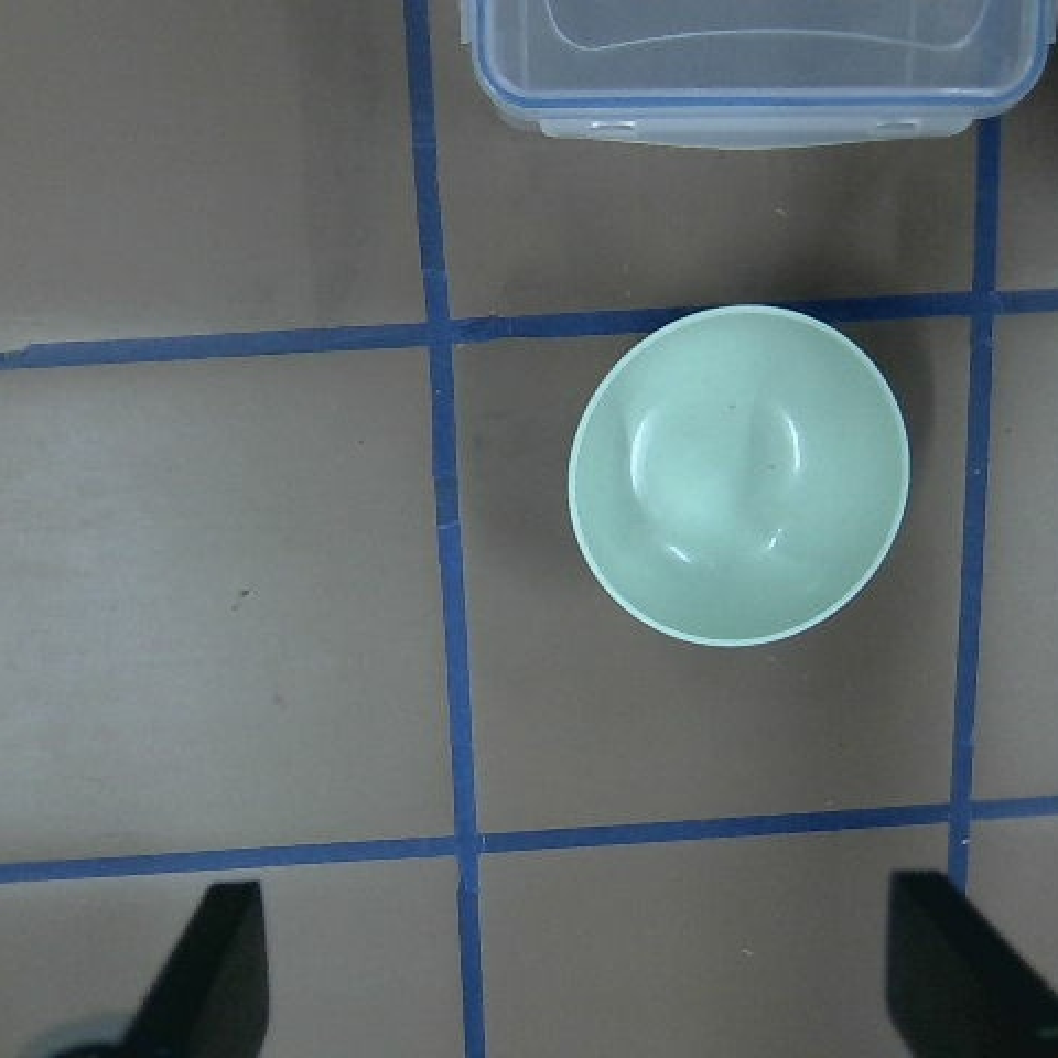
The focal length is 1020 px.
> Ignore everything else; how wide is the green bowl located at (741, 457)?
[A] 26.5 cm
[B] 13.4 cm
B
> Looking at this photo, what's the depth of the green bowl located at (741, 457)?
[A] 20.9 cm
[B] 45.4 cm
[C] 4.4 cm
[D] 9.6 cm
B
